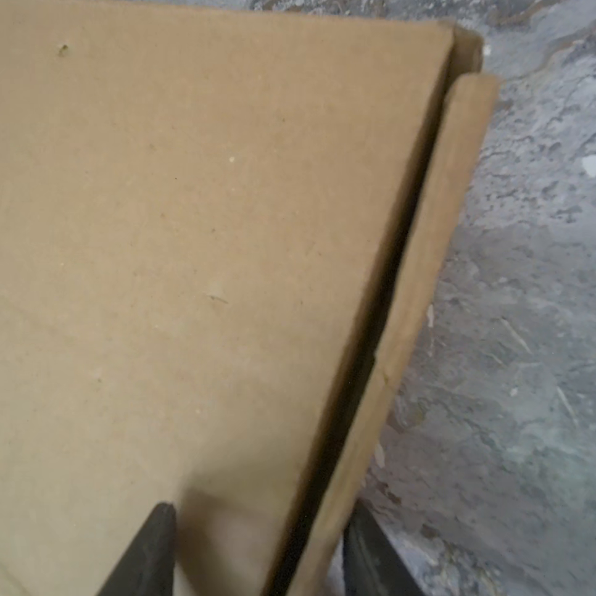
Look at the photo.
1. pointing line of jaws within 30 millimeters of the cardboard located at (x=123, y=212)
no
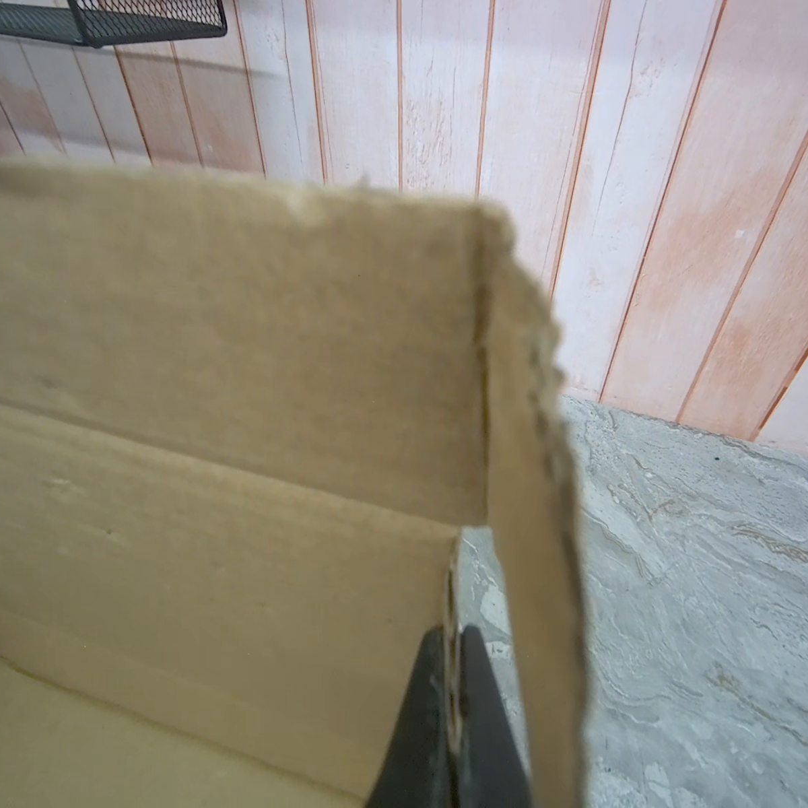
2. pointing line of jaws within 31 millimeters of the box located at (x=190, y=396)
no
